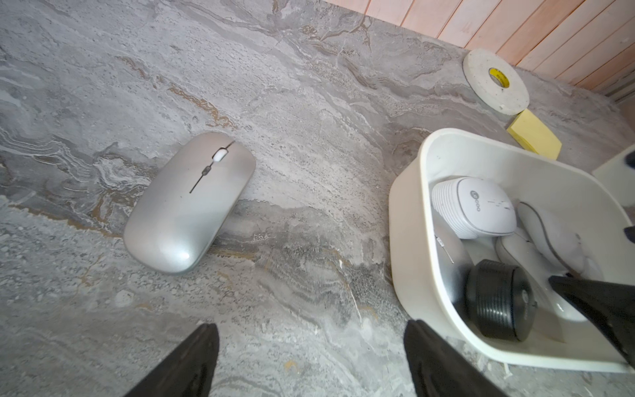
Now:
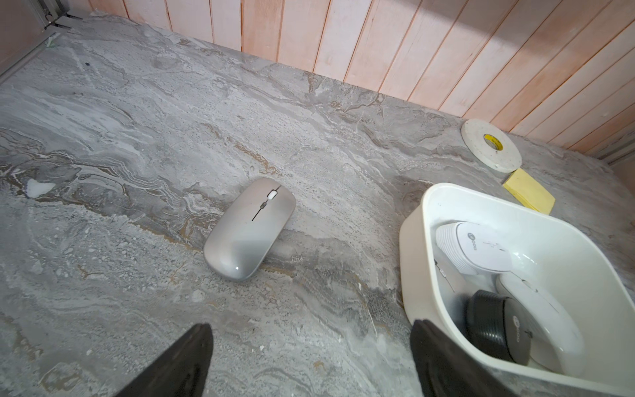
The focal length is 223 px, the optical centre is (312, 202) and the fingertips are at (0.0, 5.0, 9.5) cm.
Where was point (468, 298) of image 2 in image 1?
[469, 269]
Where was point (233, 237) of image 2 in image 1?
[167, 216]
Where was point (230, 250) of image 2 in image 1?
[163, 233]
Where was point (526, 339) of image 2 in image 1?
[532, 313]
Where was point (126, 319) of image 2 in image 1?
[16, 342]
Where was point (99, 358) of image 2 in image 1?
out of view
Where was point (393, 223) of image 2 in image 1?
[381, 183]
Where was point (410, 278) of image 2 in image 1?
[402, 253]
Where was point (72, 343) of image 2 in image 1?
out of view
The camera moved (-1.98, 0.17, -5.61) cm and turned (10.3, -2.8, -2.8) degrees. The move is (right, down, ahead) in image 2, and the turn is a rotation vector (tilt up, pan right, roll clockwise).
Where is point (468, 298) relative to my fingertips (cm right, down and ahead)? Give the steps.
Same point in image 1: (469, 269)
Lens distortion: small, but non-square pixels can throw off triangulation
Depth by eye ~ 23.3 cm
Right of the camera ~ 16.5 cm
Down from the camera ~ 9.3 cm
Offset = (right, down, depth) - fingertips = (16.5, 9.3, 23.3) - (0.0, 5.0, 9.5) = (16.5, 4.3, 13.8) cm
Would closing now pinch that exact spot? no
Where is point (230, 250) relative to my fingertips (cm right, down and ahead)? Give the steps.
Same point in image 1: (163, 233)
Lens distortion: small
Corrected for the turn = (163, 233) rotated by (-10.3, 2.8, 2.8) degrees = (171, 266)
Parallax in x = 171 - 230 = -59 px
Pixels from centre = 171 - 312 = -141 px
Depth = (focal length * move right - pixels from centre * move ahead) / parallax = (223 * (-1.98) - (-141) * (-5.61)) / (-59) = (-441.54 - 791.01) / (-59) = -1232.55 / (-59) = 20.9 cm
Right of the camera ~ -7.7 cm
Down from the camera ~ 4.1 cm
Offset = (right, down, depth) - fingertips = (-7.7, 4.1, 20.9) - (0.0, 5.0, 9.5) = (-7.7, -0.9, 11.4) cm
Would closing now pinch that exact spot? no
